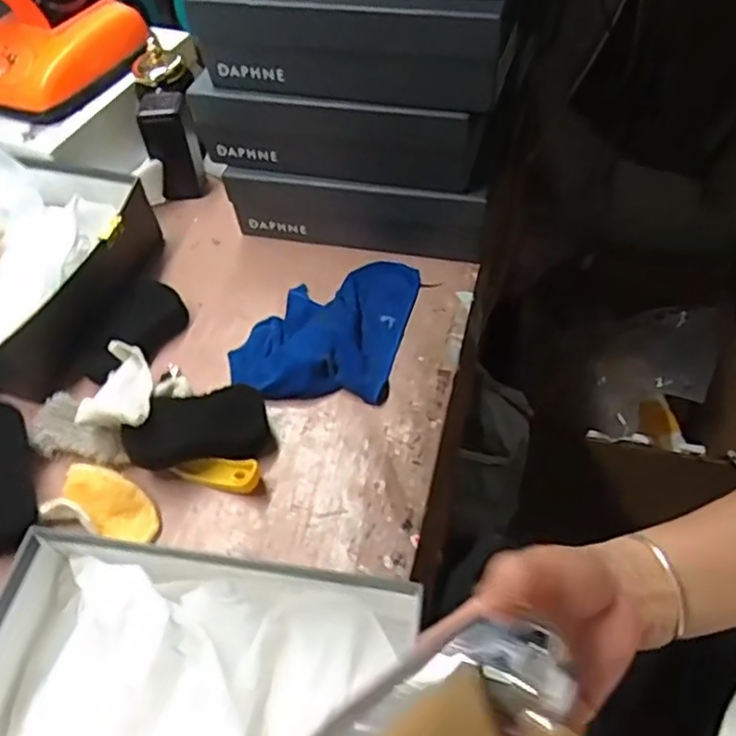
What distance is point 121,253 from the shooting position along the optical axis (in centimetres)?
69.3

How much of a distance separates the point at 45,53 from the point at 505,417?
0.708m

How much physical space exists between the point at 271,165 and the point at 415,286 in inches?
8.04

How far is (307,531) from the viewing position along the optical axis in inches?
22.85

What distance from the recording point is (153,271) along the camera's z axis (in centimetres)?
74.0

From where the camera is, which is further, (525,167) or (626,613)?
(525,167)

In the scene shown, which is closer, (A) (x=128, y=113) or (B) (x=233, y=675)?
(B) (x=233, y=675)

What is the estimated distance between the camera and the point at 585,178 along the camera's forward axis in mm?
999

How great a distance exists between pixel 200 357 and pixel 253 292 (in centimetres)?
10.0

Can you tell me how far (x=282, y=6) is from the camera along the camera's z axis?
557mm

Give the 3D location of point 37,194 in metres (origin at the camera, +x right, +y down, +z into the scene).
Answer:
(-0.398, -0.209, 0.768)

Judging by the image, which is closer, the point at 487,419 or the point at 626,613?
the point at 626,613

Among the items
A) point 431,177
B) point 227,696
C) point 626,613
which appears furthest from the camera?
point 431,177

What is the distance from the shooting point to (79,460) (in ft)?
2.013

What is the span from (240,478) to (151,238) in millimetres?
320

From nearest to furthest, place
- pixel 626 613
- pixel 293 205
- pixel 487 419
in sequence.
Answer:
pixel 626 613 < pixel 293 205 < pixel 487 419

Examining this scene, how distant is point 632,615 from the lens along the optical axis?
0.386 m

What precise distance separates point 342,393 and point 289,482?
10.0 centimetres

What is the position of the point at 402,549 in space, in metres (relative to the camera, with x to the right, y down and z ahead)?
(0.028, 0.147, 0.565)

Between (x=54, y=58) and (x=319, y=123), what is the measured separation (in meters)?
0.366

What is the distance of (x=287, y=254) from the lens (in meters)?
0.767

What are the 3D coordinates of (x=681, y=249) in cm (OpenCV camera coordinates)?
(49.6, -19.1, 104.7)

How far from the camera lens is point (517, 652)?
0.333m
